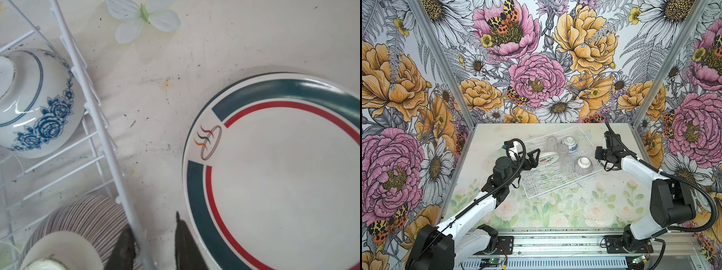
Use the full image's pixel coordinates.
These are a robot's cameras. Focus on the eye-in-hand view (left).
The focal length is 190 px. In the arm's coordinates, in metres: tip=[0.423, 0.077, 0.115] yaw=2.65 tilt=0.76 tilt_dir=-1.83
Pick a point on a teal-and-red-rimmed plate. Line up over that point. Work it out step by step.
Teal-and-red-rimmed plate: pixel (302, 179)
Going straight down, the gripper lands at: (175, 204)
Offset right in the picture ≈ 0.118 m
Offset up in the picture ≈ 0.023 m
Picture right, in the arm's axes = (cos(yaw), sin(yaw)) = (cos(2.65), sin(2.65)) = (-0.882, 0.472)
Picture up, in the arm's axes = (-sin(yaw), cos(yaw)) = (-0.472, -0.882)
Move = offset right × picture right + offset up × picture up = 0.118 × (-0.882, 0.472) + 0.023 × (-0.472, -0.882) = (-0.115, 0.035) m
New position = tip + move = (0.423, 0.077) + (-0.115, 0.035) = (0.308, 0.112) m
Length of the move = √((-0.115)² + 0.035²) = 0.120 m
Already lined up (within 0.02 m)? 0.120 ≥ 0.02, so no
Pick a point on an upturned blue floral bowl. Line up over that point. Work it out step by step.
Upturned blue floral bowl: pixel (27, 101)
Going straight down, the gripper lands at: (175, 204)
Offset right in the picture ≈ -0.119 m
Offset up in the picture ≈ 0.086 m
Picture right, in the arm's axes = (cos(yaw), sin(yaw)) = (cos(2.65), sin(2.65)) = (-0.882, 0.472)
Picture up, in the arm's axes = (-sin(yaw), cos(yaw)) = (-0.472, -0.882)
Move = offset right × picture right + offset up × picture up = -0.119 × (-0.882, 0.472) + 0.086 × (-0.472, -0.882) = (0.064, -0.132) m
New position = tip + move = (0.423, 0.077) + (0.064, -0.132) = (0.487, -0.055) m
Length of the move = √(0.064² + (-0.132)²) = 0.147 m
Already lined up (within 0.02 m)? 0.147 ≥ 0.02, so no
